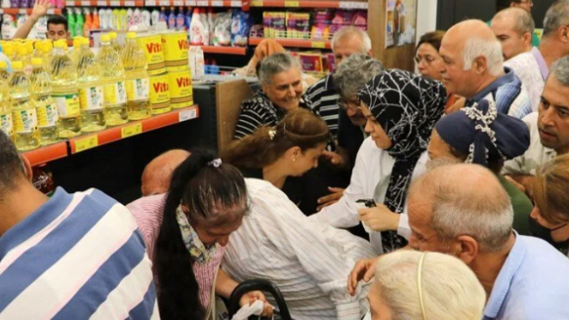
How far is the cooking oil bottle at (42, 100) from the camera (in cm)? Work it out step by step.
Edges: (36, 56), (51, 143)
Actual span ≈ 37.8 cm
Span in pixels = √((51 - 36)² + (143 - 56)²) = 88 px
Focal length ≈ 660 px
Depth = focal length · actual span / span in pixels = 660 · 37.8 / 88 = 283.5 cm
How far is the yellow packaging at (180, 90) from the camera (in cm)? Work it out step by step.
Edges: (178, 70), (182, 108)
Actual span ≈ 20.4 cm
Span in pixels = √((182 - 178)² + (108 - 70)²) = 38 px
Depth = focal length · actual span / span in pixels = 660 · 20.4 / 38 = 354.3 cm
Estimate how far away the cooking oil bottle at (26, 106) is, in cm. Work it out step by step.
Edges: (16, 61), (28, 150)
Actual span ≈ 37.0 cm
Span in pixels = √((28 - 16)² + (150 - 61)²) = 90 px
Depth = focal length · actual span / span in pixels = 660 · 37.0 / 90 = 271.3 cm
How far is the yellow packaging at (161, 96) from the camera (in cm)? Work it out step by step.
Edges: (157, 74), (161, 113)
Actual span ≈ 20.5 cm
Span in pixels = √((161 - 157)² + (113 - 74)²) = 39 px
Depth = focal length · actual span / span in pixels = 660 · 20.5 / 39 = 346.9 cm
